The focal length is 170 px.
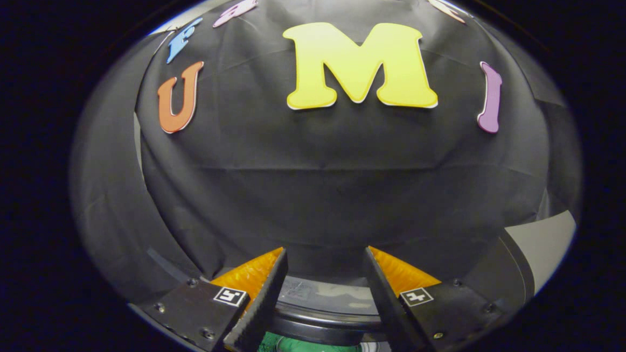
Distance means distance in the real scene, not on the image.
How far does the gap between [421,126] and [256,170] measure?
1.534 feet

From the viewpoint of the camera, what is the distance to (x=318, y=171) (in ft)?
1.492

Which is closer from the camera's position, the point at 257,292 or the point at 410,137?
the point at 257,292

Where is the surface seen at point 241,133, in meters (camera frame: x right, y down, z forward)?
(-0.206, -0.141, 0.454)

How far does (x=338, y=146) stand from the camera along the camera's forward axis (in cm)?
41.6

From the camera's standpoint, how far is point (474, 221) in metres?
0.407

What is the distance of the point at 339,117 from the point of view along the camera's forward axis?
38.5 cm

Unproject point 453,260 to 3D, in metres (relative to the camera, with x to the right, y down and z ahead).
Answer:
(0.630, 0.436, 0.489)

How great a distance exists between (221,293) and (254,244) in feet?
2.183

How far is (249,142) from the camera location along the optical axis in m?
0.461

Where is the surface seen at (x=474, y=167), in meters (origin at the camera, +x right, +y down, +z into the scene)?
(0.486, -0.040, 0.352)

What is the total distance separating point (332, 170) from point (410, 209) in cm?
26.9

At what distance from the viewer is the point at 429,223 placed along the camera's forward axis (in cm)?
45.2

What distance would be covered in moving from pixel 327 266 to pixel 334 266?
0.094ft

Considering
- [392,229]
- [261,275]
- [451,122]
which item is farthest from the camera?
[392,229]

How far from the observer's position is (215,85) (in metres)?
0.406

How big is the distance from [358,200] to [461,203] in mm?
363

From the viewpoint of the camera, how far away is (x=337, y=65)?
1.069 ft

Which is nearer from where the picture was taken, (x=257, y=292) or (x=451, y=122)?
(x=257, y=292)

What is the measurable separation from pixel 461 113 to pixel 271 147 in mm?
540

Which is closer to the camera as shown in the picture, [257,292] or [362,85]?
[257,292]

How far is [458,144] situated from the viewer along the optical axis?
341mm

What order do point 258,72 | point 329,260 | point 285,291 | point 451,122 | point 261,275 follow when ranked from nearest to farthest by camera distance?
point 261,275, point 285,291, point 451,122, point 258,72, point 329,260
